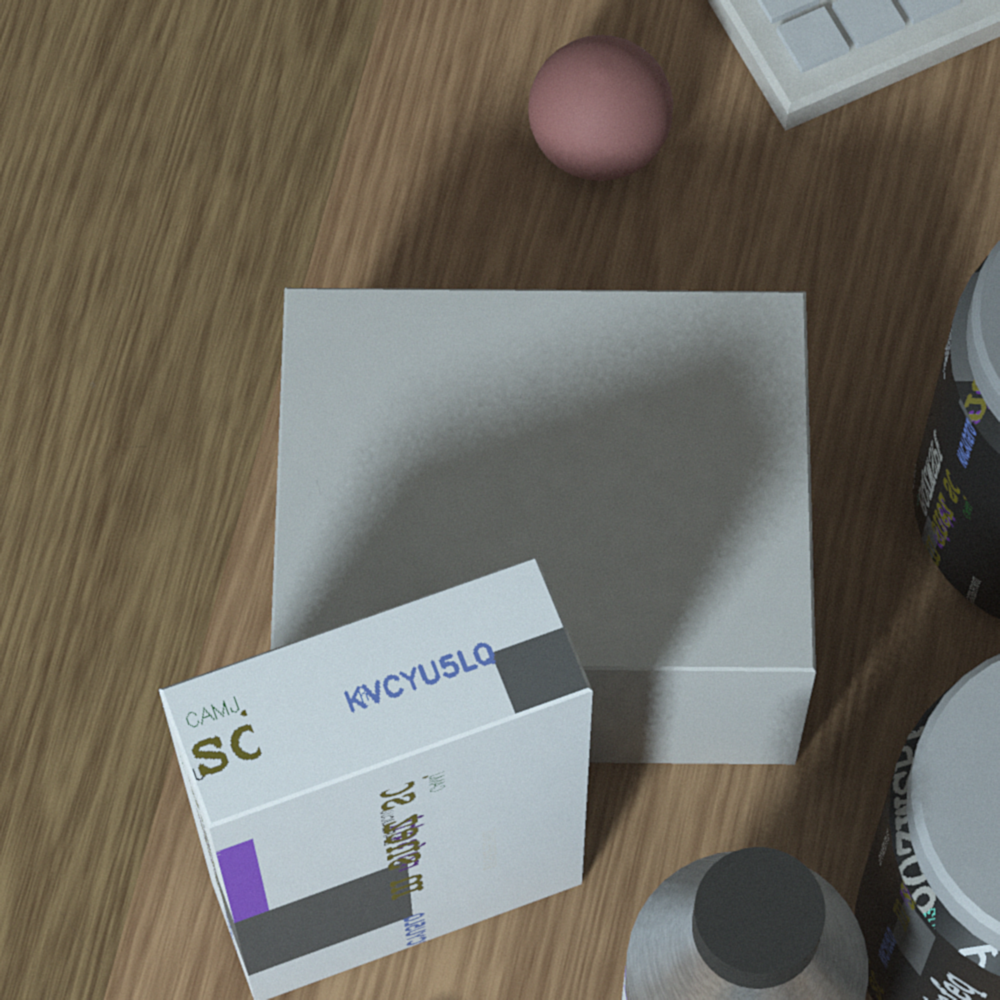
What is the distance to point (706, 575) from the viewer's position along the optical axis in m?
0.92

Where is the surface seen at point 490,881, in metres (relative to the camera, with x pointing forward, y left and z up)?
(0.927, 0.003, -0.101)

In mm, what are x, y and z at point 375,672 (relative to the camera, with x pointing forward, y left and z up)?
(820, 29, -40)

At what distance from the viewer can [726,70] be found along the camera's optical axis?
1.06 meters

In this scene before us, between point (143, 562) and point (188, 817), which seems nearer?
point (188, 817)

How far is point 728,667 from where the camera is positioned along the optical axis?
0.91m

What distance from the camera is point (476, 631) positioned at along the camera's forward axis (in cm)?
82.4

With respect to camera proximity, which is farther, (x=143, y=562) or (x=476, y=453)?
(x=143, y=562)

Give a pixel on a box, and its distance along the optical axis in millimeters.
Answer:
[389,776], 820 millimeters

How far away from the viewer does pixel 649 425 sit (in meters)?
0.93

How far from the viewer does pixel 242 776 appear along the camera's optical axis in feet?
2.66

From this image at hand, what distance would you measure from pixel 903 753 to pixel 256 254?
0.91 m

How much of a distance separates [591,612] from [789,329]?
0.10 m

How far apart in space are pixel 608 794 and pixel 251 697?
0.593ft

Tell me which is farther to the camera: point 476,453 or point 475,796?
point 476,453

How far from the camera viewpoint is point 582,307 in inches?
37.29

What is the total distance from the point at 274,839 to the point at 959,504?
0.23 metres

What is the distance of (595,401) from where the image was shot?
936mm
